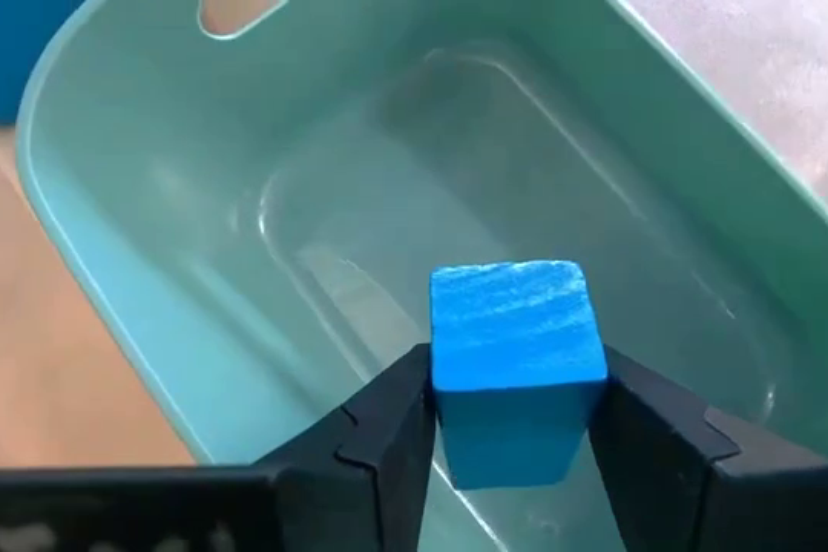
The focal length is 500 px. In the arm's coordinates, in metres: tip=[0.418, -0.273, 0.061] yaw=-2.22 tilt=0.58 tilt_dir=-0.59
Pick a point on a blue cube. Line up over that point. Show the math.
Blue cube: pixel (517, 361)
Where the gripper would land: (512, 362)
Error right in the picture ~ 0.000 m
Error up in the picture ~ -0.001 m
Picture right, in the arm's axes = (cos(yaw), sin(yaw)) = (cos(-2.22), sin(-2.22)) = (-0.605, -0.797)
Picture up, in the arm's axes = (-sin(yaw), cos(yaw)) = (0.797, -0.605)
Move = error right * picture right + error up * picture up = 0.000 * (-0.605, -0.797) + (-0.001) * (0.797, -0.605) = (-0.001, 0.001) m
New position = tip + move = (0.418, -0.273) + (-0.001, 0.001) = (0.417, -0.272) m
Distance to move = sqrt((-0.001)**2 + 0.001**2) = 0.001 m
Lined up to begin with (within 0.02 m)? 0.001 < 0.02, so yes
